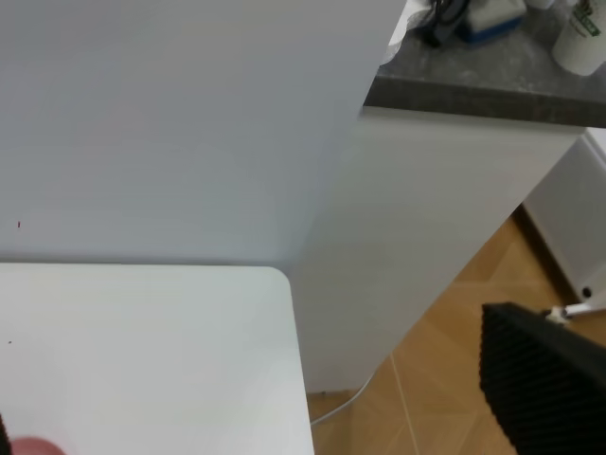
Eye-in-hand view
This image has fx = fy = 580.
From where the picture was taken, the spot at pixel (x=452, y=431) is about 59 in away.
Between the white cabinet at pixel (x=426, y=218) and the wooden floor at pixel (x=436, y=380), the one lying at greater depth is the wooden floor.
The straight-line distance between the spot at pixel (x=112, y=239) and the spot at pixel (x=207, y=39) is 13 in.
From where the picture was taken, the spot at pixel (x=112, y=239) is about 27 in away.
